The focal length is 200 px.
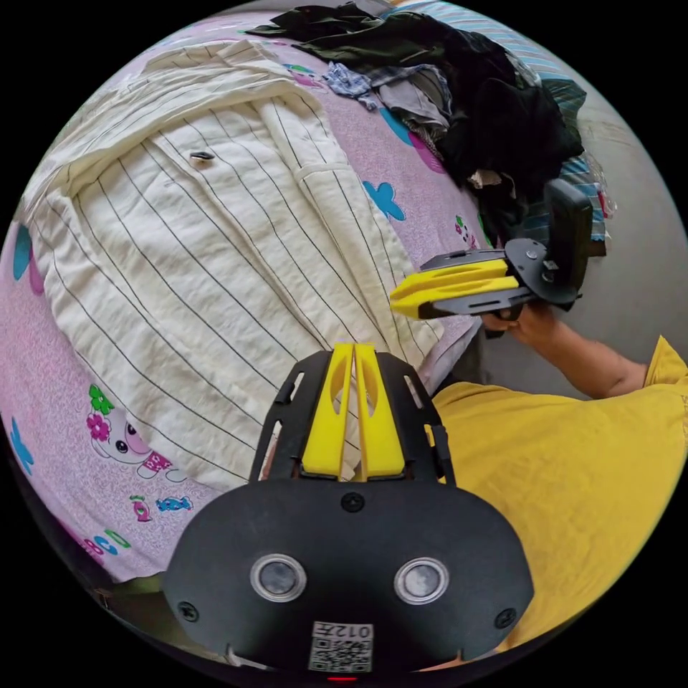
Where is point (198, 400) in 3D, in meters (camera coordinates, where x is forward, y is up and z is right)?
(0.128, -0.038, -0.114)

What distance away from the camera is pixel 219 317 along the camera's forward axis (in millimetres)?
138

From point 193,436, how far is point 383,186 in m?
0.380

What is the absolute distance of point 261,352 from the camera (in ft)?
0.514

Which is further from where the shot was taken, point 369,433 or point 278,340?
point 278,340

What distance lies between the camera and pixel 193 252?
0.389ft

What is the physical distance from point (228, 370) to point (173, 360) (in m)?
0.045

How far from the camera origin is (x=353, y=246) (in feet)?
0.637

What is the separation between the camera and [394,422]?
3.01 inches

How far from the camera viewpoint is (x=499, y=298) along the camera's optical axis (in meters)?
0.122

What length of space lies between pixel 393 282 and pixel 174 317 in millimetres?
218

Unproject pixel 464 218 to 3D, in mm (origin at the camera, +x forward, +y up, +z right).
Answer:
(402, 338, 303)

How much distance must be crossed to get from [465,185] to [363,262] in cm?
55.6

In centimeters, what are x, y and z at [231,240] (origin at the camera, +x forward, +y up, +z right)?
(13.3, 8.8, -9.4)

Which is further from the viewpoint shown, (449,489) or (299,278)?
(299,278)

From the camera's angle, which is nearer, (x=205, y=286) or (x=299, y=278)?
(x=205, y=286)

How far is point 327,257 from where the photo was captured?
0.193 meters

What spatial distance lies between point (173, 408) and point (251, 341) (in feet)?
0.273

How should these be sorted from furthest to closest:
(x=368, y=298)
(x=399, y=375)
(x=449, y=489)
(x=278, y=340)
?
1. (x=368, y=298)
2. (x=278, y=340)
3. (x=399, y=375)
4. (x=449, y=489)

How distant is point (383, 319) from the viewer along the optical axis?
0.736ft

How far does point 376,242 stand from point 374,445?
200mm

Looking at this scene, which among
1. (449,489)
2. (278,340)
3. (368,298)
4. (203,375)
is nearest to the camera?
(449,489)

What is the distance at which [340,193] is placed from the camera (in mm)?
173
